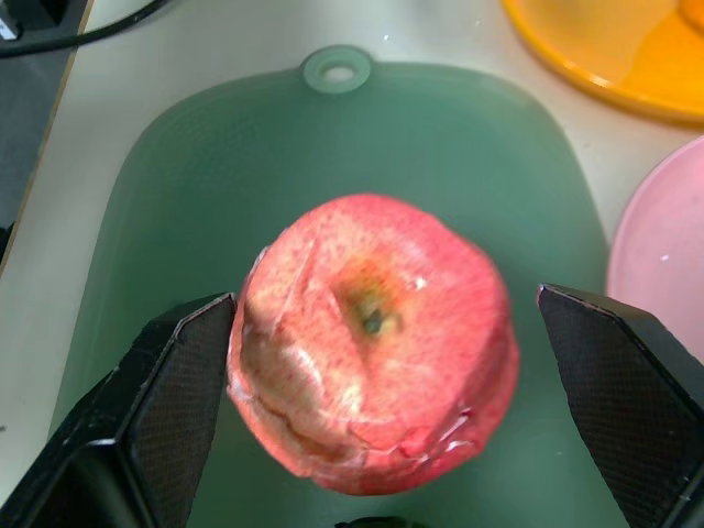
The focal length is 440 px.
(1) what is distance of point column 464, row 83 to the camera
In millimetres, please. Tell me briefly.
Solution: Maybe 217 millimetres.
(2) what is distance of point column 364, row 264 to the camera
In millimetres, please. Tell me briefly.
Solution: Maybe 101 millimetres.
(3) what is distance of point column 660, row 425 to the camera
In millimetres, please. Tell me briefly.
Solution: Maybe 62 millimetres.
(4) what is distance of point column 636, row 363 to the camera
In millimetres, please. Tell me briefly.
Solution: Maybe 68 millimetres.
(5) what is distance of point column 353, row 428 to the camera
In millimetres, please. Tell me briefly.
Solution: Maybe 86 millimetres.
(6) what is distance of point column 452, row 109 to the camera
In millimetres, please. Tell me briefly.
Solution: Maybe 210 millimetres.
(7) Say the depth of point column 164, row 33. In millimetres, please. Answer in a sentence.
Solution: I'd say 252 millimetres.
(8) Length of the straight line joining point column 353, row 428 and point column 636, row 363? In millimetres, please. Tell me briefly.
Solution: Straight line: 51 millimetres.
